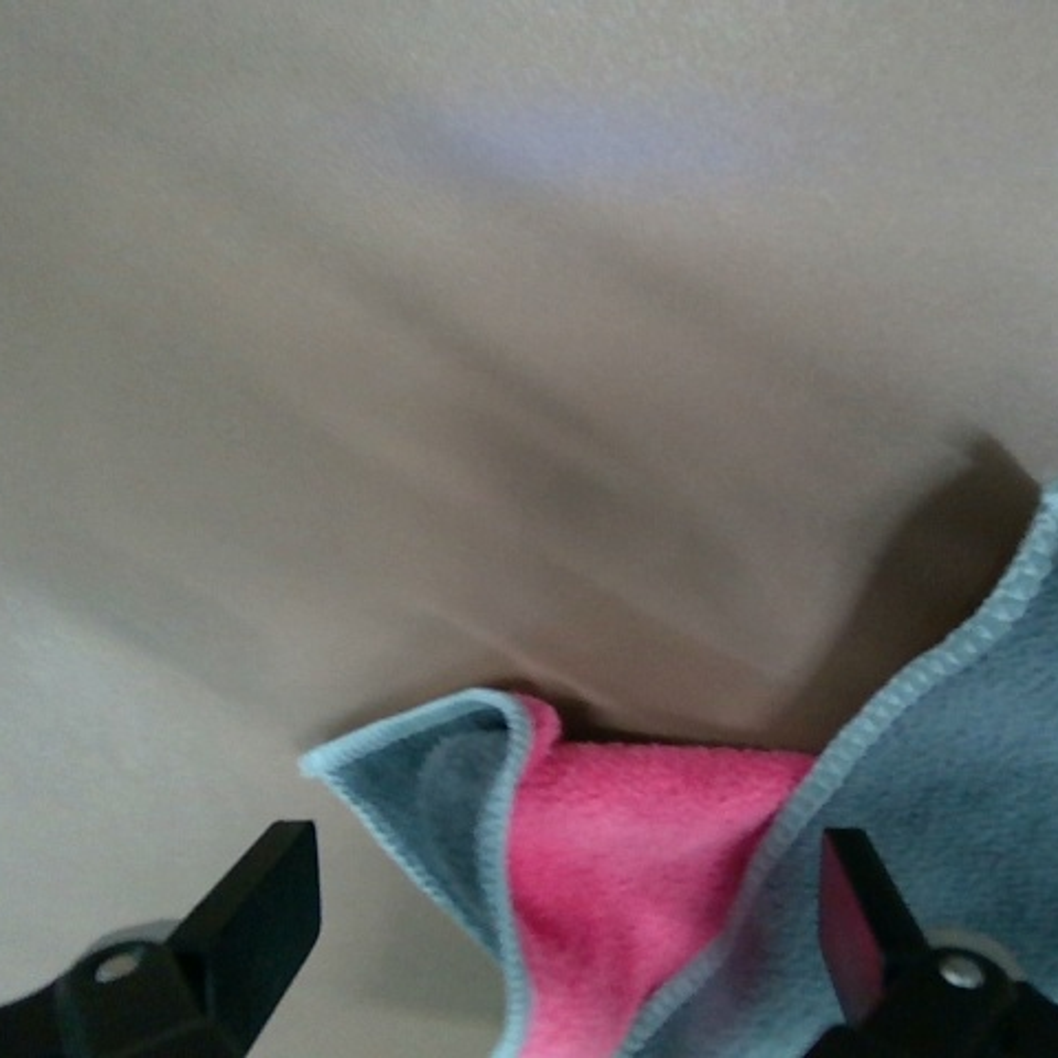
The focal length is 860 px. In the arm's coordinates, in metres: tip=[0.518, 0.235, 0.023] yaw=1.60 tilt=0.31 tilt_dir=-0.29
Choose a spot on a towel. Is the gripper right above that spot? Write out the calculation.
Towel: pixel (1032, 776)
Going straight down, the gripper lands at: (578, 839)
Gap right in the image ≈ 0.088 m
Gap up in the image ≈ 0.008 m
Image right, in the arm's axes = (cos(yaw), sin(yaw)) = (cos(1.60), sin(1.60)) = (-0.029, 1.000)
Image up, in the arm's axes = (-sin(yaw), cos(yaw)) = (-1.000, -0.029)
Move = gap right × image right + gap up × image up = 0.088 × (-0.029, 1.000) + 0.008 × (-1.000, -0.029) = (-0.011, 0.088) m
Goal = tip + move = (0.518, 0.235) + (-0.011, 0.088) = (0.507, 0.323) m
Length of the move = √((-0.011)² + 0.088²) = 0.089 m
Lined up (within 0.02 m)? 0.089 ≥ 0.02, so no
